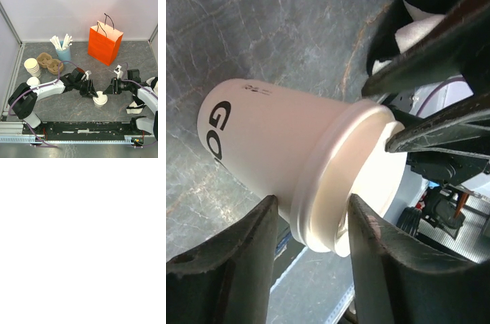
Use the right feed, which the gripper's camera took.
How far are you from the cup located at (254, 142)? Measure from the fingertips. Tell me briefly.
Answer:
The gap between the jaw tips and the cup located at (254, 142) is about 43 mm.
